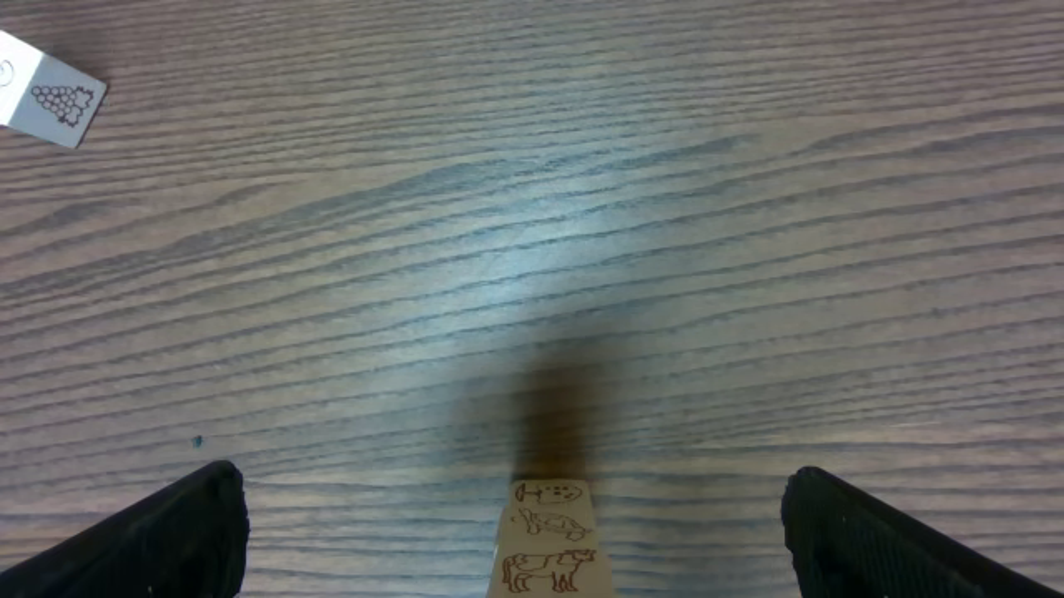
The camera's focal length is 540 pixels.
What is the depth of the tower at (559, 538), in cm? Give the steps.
Real size ≈ 2.8 cm
Opposite edges: (497, 538), (597, 538)
Apparent size = 597 − 497 = 100 px
Depth = focal length × real size ÷ apparent size = 540 × 2.8 ÷ 100 = 15.1 cm
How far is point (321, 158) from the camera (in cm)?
21.9
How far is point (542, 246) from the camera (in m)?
0.213
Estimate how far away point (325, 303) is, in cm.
21.7
